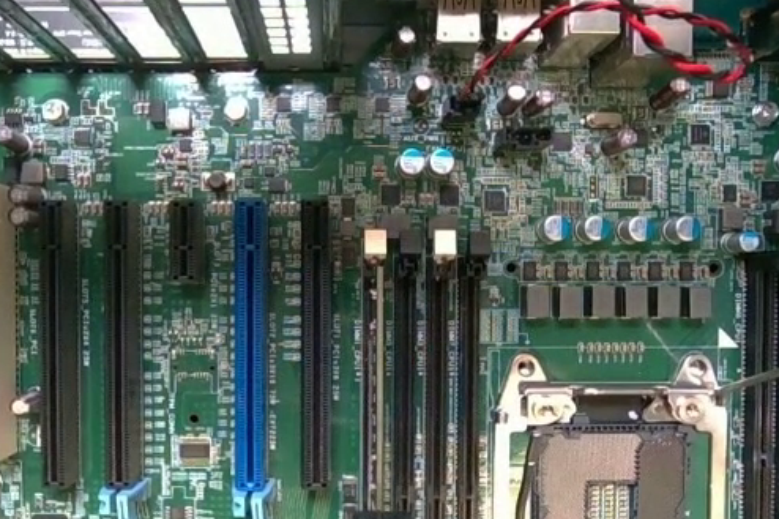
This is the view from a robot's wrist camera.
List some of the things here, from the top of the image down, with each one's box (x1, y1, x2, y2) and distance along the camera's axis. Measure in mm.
1. silver cylindrical capacitor: [407, 73, 435, 107]; 191 mm
2. silver cylindrical capacitor: [648, 77, 691, 112]; 188 mm
3. silver cylindrical capacitor: [497, 84, 528, 118]; 189 mm
4. silver cylindrical capacitor: [522, 90, 555, 117]; 189 mm
5. silver cylindrical capacitor: [599, 128, 637, 158]; 190 mm
6. black PCIe slot: [301, 199, 333, 489]; 196 mm
7. black PCIe slot: [39, 200, 80, 487]; 195 mm
8. black PCIe slot: [104, 202, 144, 486]; 195 mm
9. silver cylindrical capacitor: [661, 215, 702, 245]; 193 mm
10. silver cylindrical capacitor: [574, 215, 610, 243]; 193 mm
11. silver cylindrical capacitor: [617, 216, 650, 245]; 193 mm
12. silver cylindrical capacitor: [719, 230, 765, 256]; 193 mm

